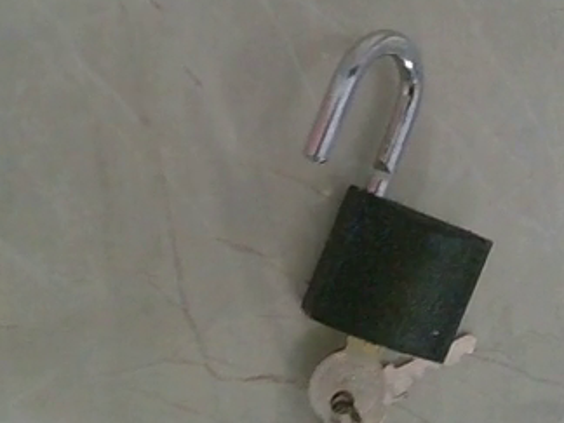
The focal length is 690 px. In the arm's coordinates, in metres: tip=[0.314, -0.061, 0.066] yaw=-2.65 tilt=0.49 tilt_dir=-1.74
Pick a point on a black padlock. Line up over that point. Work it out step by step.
Black padlock: pixel (394, 277)
Spot straight below the gripper: (212, 296)
Offset right in the image ≈ 0.034 m
Offset up in the image ≈ 0.004 m
Image right, in the arm's axes = (cos(yaw), sin(yaw)) = (cos(-2.65), sin(-2.65)) = (-0.882, -0.472)
Image up, in the arm's axes = (-sin(yaw), cos(yaw)) = (0.472, -0.882)
Move = offset right × image right + offset up × image up = 0.034 × (-0.882, -0.472) + 0.004 × (0.472, -0.882) = (-0.028, -0.020) m
New position = tip + move = (0.314, -0.061) + (-0.028, -0.020) = (0.286, -0.081) m
Length of the move = √((-0.028)² + (-0.020)²) = 0.034 m
Already lined up (within 0.02 m)? 0.034 ≥ 0.02, so no
